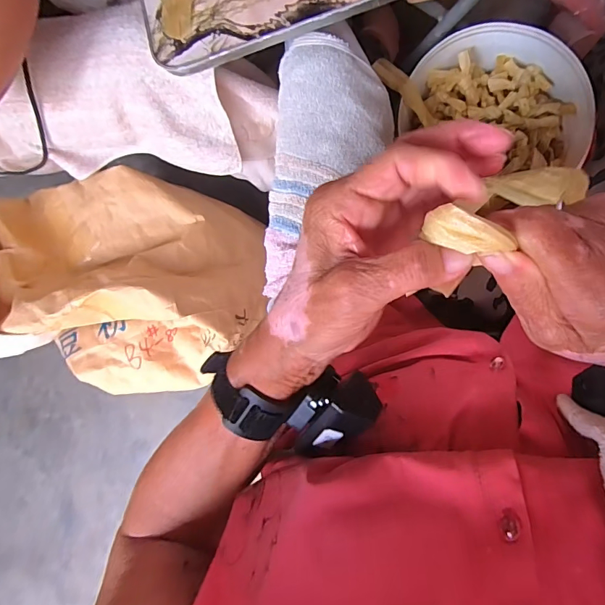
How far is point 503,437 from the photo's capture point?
23.6 centimetres

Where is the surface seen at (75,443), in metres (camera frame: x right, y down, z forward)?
(-0.529, 0.331, 1.126)

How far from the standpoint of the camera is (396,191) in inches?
6.78

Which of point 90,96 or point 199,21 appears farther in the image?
point 90,96

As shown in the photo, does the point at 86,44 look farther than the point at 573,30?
No

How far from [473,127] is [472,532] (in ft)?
0.65

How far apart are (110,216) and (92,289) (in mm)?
139

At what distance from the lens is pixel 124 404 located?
1086 millimetres

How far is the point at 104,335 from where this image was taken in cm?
65.4

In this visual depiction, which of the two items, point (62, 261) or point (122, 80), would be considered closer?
point (122, 80)

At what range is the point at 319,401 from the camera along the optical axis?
0.856 ft

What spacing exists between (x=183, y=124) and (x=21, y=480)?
111.8cm

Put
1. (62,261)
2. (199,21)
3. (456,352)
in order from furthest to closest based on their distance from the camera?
(62,261) → (199,21) → (456,352)

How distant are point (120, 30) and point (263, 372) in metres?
0.43

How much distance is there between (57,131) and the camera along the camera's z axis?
0.56 meters

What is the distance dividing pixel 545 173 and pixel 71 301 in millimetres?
563

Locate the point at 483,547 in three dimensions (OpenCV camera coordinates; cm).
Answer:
(9.1, 11.9, 20.0)

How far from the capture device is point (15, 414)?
1.20 metres

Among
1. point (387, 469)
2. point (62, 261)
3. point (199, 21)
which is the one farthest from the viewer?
point (62, 261)

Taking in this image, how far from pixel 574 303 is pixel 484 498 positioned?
11.7cm

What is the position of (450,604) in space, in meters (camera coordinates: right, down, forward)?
(0.071, 0.138, 0.194)

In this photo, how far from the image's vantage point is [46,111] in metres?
0.53

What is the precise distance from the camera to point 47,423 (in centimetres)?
117.3
